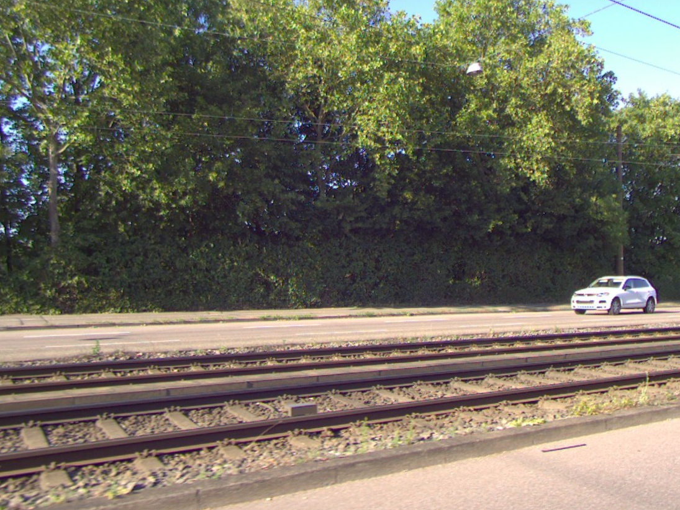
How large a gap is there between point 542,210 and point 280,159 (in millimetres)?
17132

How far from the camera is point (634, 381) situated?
8282 mm

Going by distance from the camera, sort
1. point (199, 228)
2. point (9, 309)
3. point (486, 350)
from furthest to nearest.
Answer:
point (199, 228) > point (9, 309) > point (486, 350)

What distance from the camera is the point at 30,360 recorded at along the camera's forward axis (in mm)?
9135

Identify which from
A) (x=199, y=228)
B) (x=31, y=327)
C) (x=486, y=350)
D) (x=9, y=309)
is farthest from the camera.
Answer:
(x=199, y=228)

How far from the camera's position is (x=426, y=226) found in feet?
109

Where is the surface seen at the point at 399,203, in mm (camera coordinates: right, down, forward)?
(2978, -2480, 30711)

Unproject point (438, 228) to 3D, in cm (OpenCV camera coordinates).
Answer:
(528, -134, 3285)

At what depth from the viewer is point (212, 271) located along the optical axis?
85.8 ft

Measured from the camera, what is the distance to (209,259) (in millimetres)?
26199

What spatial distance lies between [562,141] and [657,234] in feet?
69.7

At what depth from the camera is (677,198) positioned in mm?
46935

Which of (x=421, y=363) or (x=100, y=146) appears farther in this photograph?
(x=100, y=146)

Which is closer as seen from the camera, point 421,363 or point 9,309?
point 421,363

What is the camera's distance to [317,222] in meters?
28.5

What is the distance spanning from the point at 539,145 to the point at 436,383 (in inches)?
963

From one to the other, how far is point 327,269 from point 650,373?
21.3 meters

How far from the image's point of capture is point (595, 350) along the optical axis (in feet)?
37.1

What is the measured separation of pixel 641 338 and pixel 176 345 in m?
10.2

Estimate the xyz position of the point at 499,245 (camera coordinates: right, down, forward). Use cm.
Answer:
(929, -56, 3585)

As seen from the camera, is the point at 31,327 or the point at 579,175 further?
the point at 579,175

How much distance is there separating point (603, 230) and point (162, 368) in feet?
116

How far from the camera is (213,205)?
29.3 m
